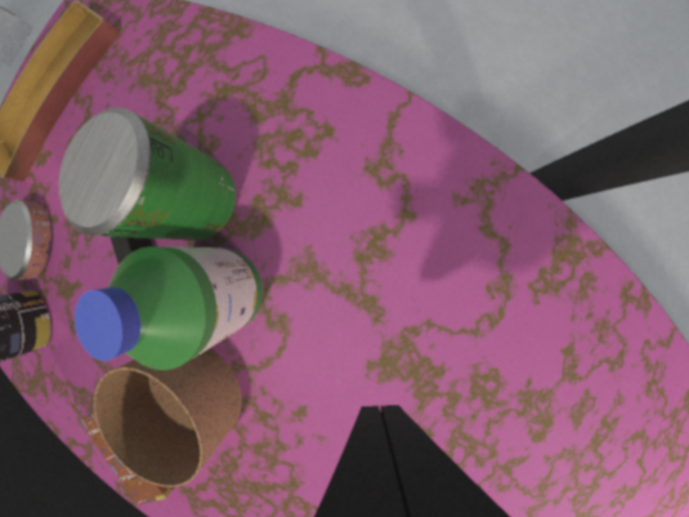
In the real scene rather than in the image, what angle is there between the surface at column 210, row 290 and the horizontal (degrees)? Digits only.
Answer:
90
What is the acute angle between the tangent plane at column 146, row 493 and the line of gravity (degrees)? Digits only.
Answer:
90
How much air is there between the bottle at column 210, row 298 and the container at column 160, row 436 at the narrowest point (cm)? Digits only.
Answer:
1.7
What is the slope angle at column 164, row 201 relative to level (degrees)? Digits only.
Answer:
90
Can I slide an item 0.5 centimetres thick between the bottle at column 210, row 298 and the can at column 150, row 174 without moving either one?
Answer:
yes
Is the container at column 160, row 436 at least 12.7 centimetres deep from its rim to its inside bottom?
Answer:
no
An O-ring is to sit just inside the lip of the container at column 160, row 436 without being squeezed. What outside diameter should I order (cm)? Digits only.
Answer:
9.0
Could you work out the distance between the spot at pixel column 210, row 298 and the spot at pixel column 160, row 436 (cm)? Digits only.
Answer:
17.4
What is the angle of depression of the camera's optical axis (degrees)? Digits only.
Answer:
87
